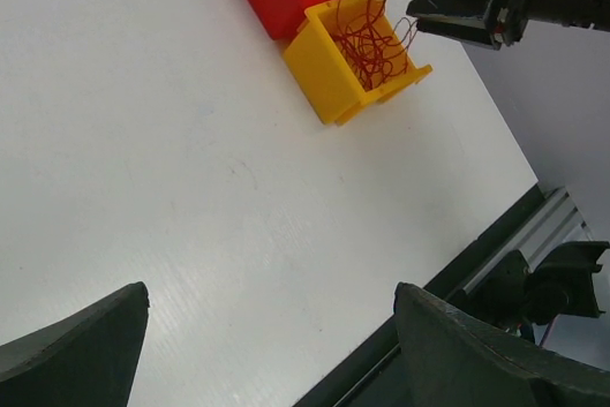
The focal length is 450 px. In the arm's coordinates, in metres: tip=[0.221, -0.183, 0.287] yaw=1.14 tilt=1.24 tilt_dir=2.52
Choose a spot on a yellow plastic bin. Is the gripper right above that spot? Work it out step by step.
Yellow plastic bin: pixel (322, 72)
Where the gripper would land: (119, 347)
Gap right in the image: about 0.180 m
Gap up in the image: about 0.302 m
Image right, in the arm's axes = (cos(yaw), sin(yaw)) = (cos(1.14), sin(1.14)) = (0.418, 0.909)
Image up, in the arm's axes = (-sin(yaw), cos(yaw)) = (-0.909, 0.418)
Move = gap right * image right + gap up * image up = 0.180 * (0.418, 0.909) + 0.302 * (-0.909, 0.418) = (-0.199, 0.290) m
Goal = tip + move = (0.221, -0.183) + (-0.199, 0.290) = (0.022, 0.107) m
Distance to move = sqrt((-0.199)^2 + 0.290^2) = 0.352 m
Lined up (within 0.02 m)? 0.352 >= 0.02, so no
